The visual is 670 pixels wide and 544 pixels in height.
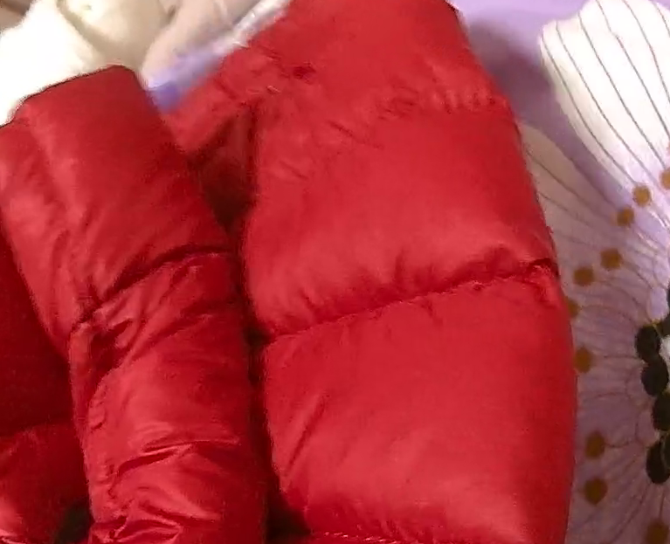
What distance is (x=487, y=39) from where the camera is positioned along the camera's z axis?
199 millimetres

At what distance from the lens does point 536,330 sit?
0.070 m

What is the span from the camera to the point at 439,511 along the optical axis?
0.062 m

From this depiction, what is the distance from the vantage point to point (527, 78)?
17.5 cm

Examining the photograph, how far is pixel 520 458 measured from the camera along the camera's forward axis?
0.197 ft

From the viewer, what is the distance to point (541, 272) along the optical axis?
0.074m

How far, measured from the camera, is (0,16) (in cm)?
97.5
